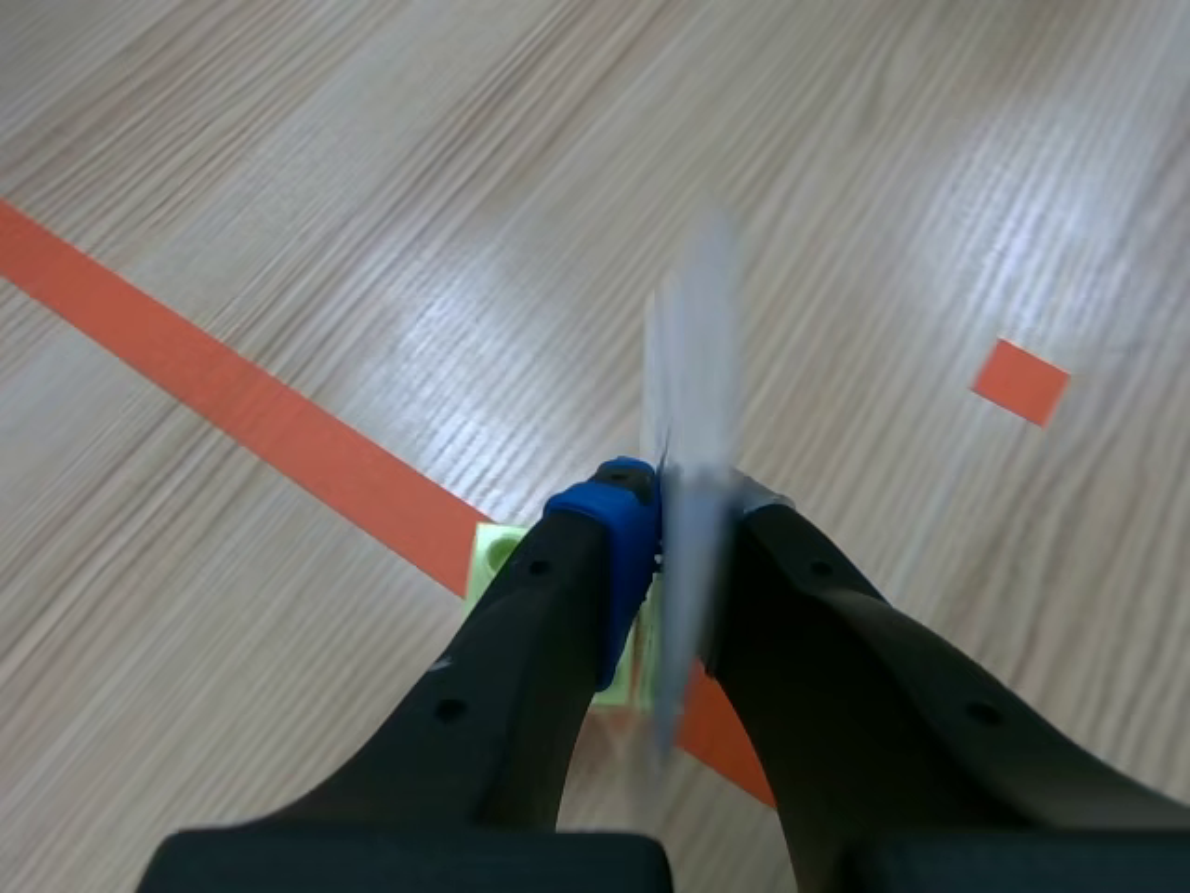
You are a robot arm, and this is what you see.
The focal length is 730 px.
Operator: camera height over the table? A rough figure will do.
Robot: 18 centimeters
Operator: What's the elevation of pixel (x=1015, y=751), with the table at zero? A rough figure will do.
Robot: 11 centimeters
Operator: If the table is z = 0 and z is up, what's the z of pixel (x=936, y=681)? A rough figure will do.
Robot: 10 centimeters
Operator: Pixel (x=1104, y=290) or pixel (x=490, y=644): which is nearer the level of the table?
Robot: pixel (x=1104, y=290)
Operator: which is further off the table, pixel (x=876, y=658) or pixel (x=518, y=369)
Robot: pixel (x=876, y=658)
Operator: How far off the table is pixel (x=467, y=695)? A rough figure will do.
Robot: 10 centimeters
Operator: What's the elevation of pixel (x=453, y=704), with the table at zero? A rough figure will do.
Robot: 10 centimeters
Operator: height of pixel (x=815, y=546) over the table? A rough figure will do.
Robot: 8 centimeters
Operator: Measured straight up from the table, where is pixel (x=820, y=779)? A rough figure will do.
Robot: 8 centimeters
